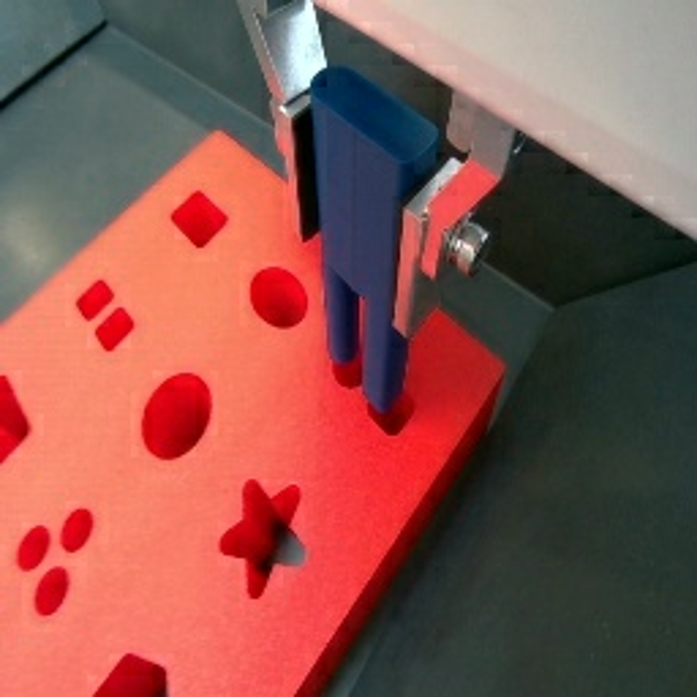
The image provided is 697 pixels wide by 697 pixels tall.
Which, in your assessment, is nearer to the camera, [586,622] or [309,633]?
[586,622]

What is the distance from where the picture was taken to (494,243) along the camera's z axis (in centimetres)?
27.2

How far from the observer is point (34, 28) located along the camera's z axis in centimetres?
45.5

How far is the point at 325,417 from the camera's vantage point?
19.8cm

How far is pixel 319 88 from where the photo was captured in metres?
0.12

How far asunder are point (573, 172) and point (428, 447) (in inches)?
5.42

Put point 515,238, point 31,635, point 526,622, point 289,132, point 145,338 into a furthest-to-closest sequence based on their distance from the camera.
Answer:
point 515,238 → point 145,338 → point 31,635 → point 526,622 → point 289,132

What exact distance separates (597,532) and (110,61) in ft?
1.77

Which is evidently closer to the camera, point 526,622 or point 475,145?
point 475,145

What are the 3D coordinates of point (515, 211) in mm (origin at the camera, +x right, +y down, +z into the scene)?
(105, -62, 253)

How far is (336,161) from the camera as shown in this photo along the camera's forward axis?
4.70 inches

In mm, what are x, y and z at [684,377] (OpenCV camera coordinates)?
(131, 8, 160)

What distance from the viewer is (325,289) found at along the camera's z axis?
0.17m

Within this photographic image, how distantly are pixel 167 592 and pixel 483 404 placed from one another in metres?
0.15

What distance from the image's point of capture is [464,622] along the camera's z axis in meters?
0.17

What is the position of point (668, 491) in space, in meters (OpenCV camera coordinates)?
(0.108, 0.035, 0.139)

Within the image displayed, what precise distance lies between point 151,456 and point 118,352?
0.180 feet

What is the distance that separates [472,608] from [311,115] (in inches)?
5.86

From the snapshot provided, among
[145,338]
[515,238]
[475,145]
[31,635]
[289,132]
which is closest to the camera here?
[475,145]

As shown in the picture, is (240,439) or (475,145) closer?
(475,145)

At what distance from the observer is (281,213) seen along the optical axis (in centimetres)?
25.5

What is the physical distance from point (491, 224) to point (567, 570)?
0.17 m

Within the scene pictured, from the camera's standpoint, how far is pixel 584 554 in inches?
5.77
